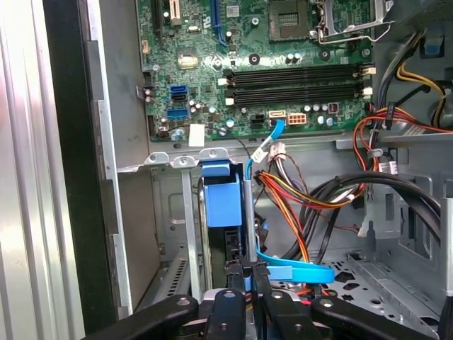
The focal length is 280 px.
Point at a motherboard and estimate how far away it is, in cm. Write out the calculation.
Location: (231, 66)
Endpoints: (142, 70), (370, 62)
Span in the image = sqrt((370 - 142)**2 + (70 - 62)**2) = 228 px
Physical span ~ 24.8 cm
Depth = focal length * physical span / span in the image = 280 * 24.8 / 228 = 30.5 cm
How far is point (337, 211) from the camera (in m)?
0.330
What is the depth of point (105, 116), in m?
0.160
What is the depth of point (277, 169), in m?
0.308
